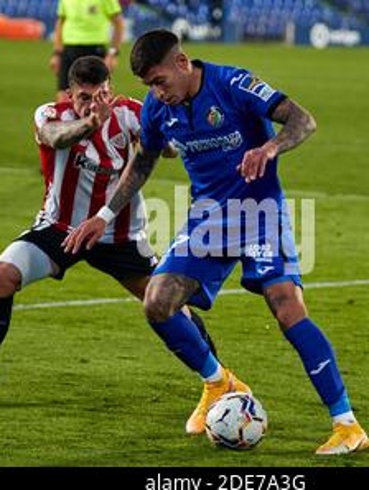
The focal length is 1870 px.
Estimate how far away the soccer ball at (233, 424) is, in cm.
884.4
